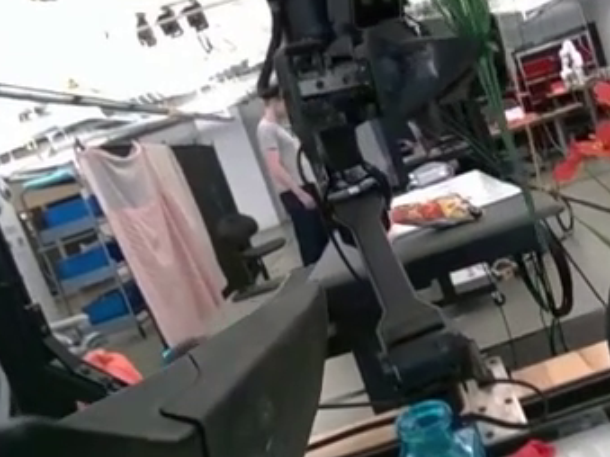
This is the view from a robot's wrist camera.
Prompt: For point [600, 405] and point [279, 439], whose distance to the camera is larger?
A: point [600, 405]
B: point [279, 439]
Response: A

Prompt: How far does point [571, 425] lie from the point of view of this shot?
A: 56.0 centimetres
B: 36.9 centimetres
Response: A

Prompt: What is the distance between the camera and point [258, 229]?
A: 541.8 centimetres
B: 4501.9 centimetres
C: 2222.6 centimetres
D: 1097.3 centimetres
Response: A

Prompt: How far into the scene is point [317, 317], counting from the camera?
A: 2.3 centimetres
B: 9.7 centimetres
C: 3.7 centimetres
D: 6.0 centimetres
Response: B

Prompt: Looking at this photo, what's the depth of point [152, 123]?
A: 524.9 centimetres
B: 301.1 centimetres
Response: A

